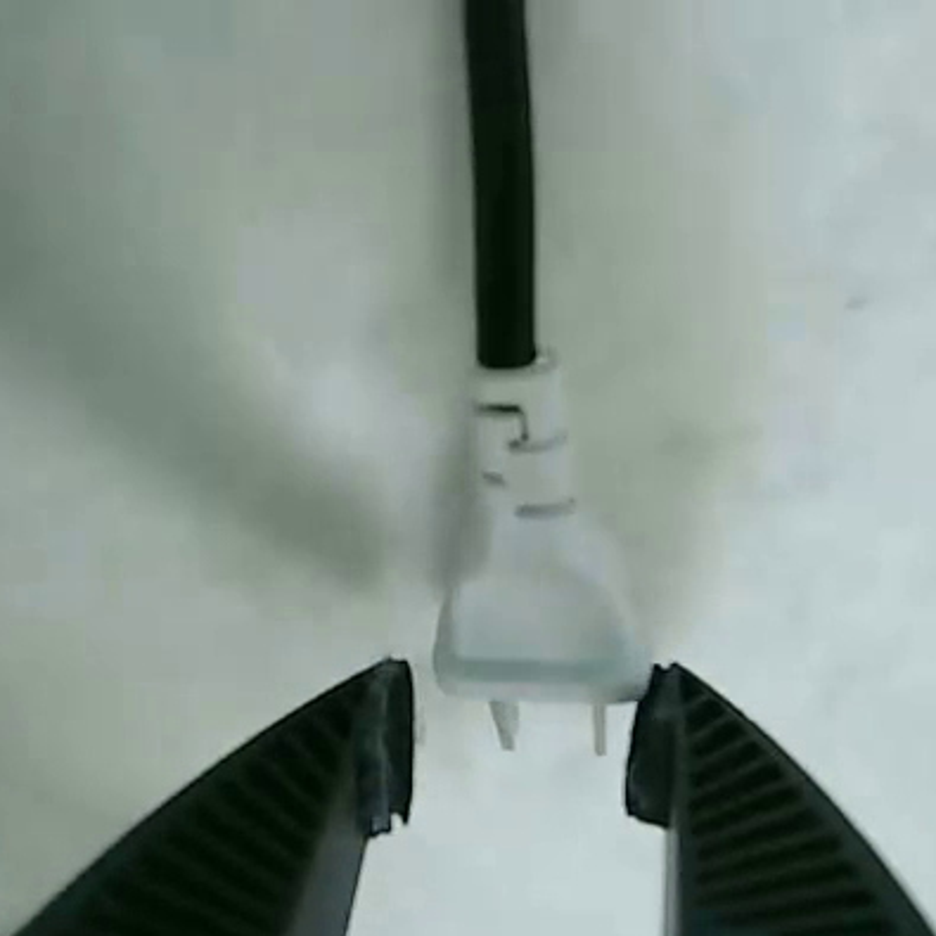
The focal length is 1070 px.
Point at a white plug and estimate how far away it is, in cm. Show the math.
Location: (536, 622)
Edge pixels: (450, 591), (608, 540)
Size in pixels = sqrt((608 - 450)^2 + (591 - 540)^2) = 166 px
True size: about 1.9 cm
Distance from the camera = focal length * true size / size in pixels = 1070 * 1.9 / 166 = 12.2 cm
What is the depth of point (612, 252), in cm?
9.7
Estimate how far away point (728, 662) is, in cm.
12.9
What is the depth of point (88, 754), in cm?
16.3
